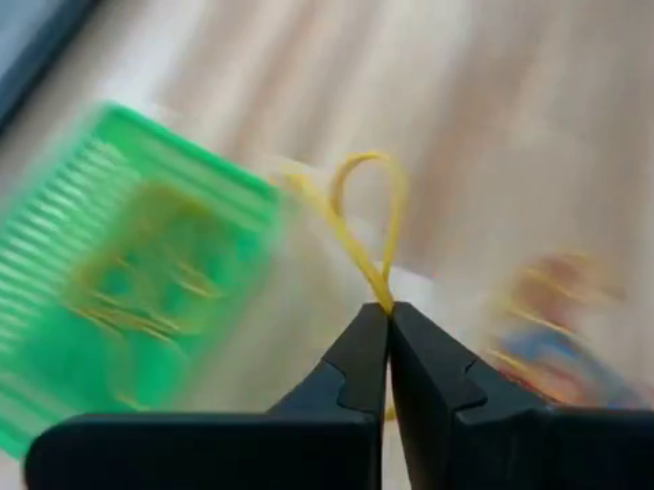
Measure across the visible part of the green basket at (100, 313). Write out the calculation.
Physical size ≈ 11.6 cm
Edges: (6, 211), (185, 377)
Size in the image = √((185 - 6)² + (377 - 211)²) = 244 px
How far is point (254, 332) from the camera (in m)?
0.249
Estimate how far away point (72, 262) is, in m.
0.241
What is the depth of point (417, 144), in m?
0.298
